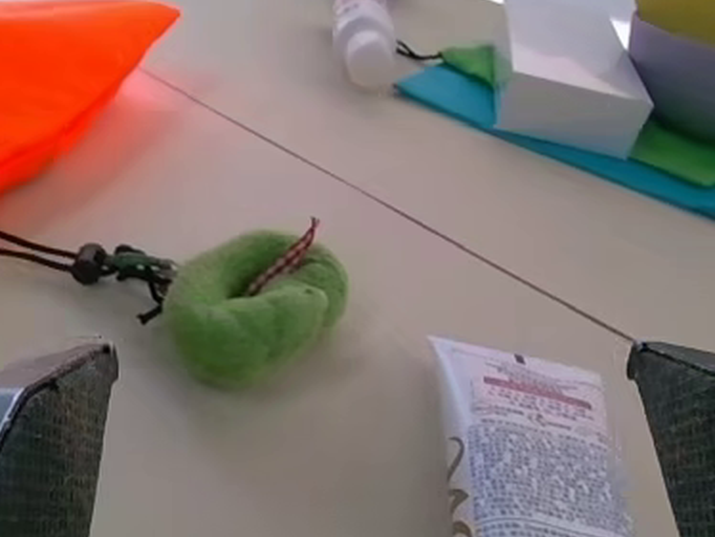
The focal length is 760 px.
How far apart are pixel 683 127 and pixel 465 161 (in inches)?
6.67

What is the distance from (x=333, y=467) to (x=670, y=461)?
121 mm

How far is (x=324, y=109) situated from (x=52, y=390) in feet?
1.207

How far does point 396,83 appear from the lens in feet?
1.580

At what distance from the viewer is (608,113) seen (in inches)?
17.36

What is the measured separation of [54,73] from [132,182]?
0.055m

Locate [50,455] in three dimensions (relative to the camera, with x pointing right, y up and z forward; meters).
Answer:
(-0.031, -0.019, 0.073)

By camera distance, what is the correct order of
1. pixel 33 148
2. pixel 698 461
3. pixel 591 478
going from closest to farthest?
pixel 698 461
pixel 591 478
pixel 33 148

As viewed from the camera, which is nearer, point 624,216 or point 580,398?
point 580,398

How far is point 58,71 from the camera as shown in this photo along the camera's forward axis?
12.43 inches

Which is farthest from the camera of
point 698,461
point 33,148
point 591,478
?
point 33,148

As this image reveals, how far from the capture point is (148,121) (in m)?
0.374

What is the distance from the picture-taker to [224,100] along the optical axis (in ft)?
1.355

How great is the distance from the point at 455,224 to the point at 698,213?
145 millimetres

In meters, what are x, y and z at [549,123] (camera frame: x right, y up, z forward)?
(0.108, 0.081, 0.446)

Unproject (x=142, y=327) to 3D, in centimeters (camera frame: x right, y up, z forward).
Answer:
(-6.9, -1.9, 23.7)

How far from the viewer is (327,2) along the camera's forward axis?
0.628 meters

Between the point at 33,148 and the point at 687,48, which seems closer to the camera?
the point at 33,148

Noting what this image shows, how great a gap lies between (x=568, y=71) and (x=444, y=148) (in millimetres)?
97

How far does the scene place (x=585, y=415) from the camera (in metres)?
0.227

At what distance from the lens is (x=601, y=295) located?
1.018ft

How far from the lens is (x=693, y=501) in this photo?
88 mm

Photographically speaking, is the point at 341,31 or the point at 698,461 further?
the point at 341,31
